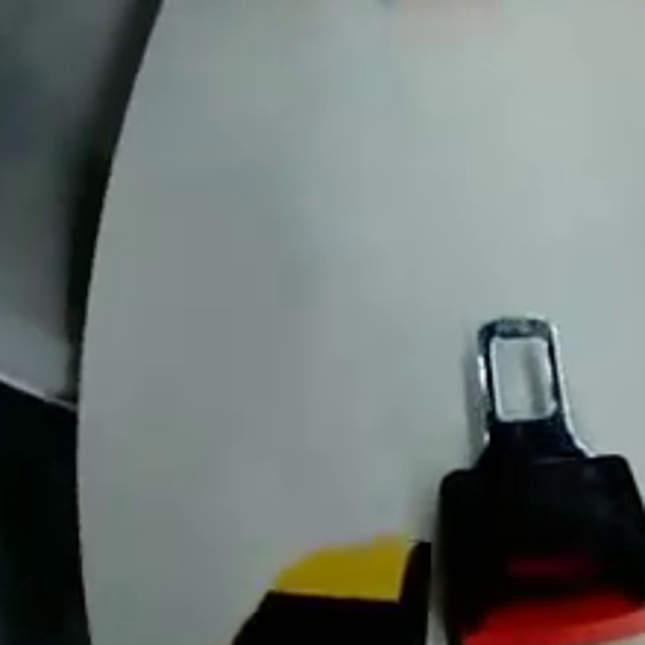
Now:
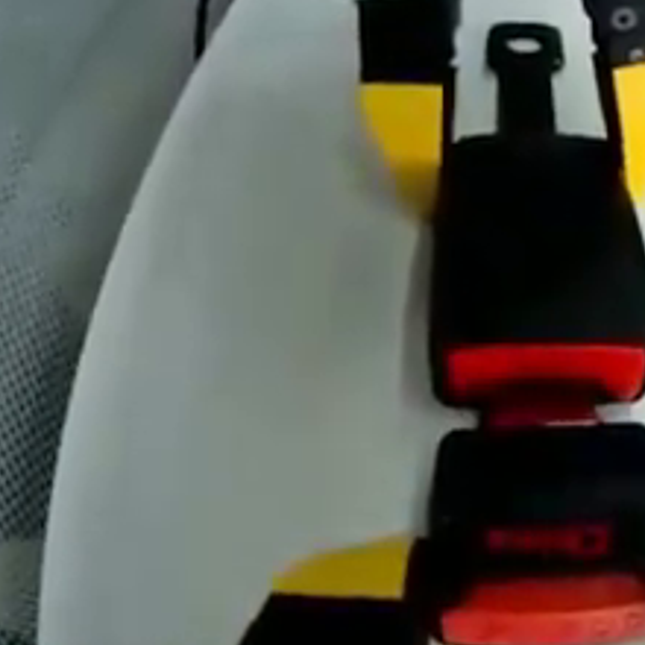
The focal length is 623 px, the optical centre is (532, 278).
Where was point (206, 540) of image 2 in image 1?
[246, 71]
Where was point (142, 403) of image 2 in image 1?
[200, 34]
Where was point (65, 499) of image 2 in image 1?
[146, 88]
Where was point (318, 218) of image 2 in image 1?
out of view
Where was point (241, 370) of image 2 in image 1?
[264, 6]
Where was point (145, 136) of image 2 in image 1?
out of view
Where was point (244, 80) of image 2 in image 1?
out of view
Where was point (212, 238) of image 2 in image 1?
out of view
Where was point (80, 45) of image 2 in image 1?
out of view
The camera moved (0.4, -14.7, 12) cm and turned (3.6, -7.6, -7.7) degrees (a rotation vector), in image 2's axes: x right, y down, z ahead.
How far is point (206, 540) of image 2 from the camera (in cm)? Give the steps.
Match in image 1: (246, 71)
Lens distortion: too large to triangulate
Depth ≈ 12.6 cm
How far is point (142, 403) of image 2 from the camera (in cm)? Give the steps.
Match in image 1: (200, 34)
Lens distortion: too large to triangulate
Depth ≈ 14.4 cm
